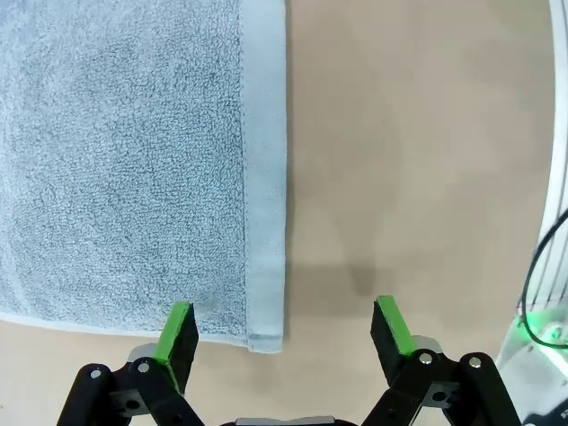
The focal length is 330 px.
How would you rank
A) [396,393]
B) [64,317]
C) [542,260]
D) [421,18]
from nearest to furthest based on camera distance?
[396,393]
[421,18]
[64,317]
[542,260]

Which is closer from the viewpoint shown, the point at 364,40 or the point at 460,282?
the point at 364,40

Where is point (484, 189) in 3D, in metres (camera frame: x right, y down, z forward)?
(0.097, -0.012, 0.137)

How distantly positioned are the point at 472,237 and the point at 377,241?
52 millimetres

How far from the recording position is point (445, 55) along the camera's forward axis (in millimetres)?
118

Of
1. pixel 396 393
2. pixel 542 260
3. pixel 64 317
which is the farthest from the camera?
pixel 542 260

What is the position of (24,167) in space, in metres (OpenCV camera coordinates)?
(-0.142, -0.026, 0.137)

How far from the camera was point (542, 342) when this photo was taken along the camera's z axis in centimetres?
30.5

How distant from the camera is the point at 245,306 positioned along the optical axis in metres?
0.159

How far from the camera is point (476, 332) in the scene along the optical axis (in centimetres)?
16.4

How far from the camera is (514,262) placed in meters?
0.149

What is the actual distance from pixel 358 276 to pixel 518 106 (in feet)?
0.383

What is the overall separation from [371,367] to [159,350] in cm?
12.6

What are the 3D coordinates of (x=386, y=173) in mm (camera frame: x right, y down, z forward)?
(44, -17, 136)

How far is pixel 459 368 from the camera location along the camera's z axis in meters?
0.086

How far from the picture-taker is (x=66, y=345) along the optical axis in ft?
0.578

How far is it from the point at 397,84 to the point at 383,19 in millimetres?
29

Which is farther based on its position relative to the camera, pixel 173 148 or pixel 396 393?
pixel 173 148

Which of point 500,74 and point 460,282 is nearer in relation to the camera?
point 500,74

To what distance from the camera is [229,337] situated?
0.545 ft

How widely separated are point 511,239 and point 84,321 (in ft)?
0.828

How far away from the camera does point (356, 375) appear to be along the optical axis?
17.4 centimetres

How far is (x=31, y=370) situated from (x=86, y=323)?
0.376 ft
